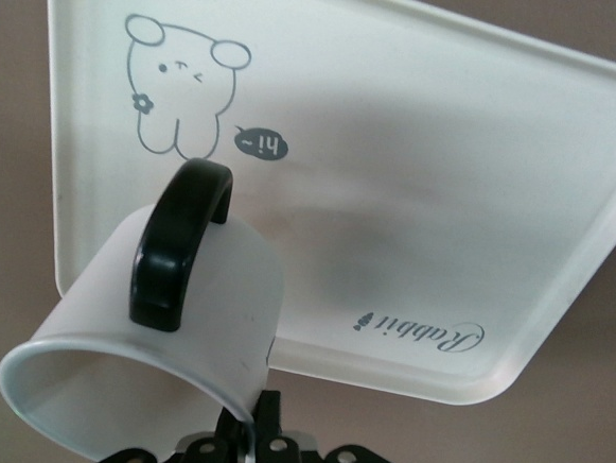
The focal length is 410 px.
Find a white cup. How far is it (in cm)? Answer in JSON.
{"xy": [103, 382], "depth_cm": 19.2}
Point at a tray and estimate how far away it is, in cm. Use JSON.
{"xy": [419, 153], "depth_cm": 21.5}
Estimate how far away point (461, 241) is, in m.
0.239
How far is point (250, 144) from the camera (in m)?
0.218
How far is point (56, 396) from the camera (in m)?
0.173
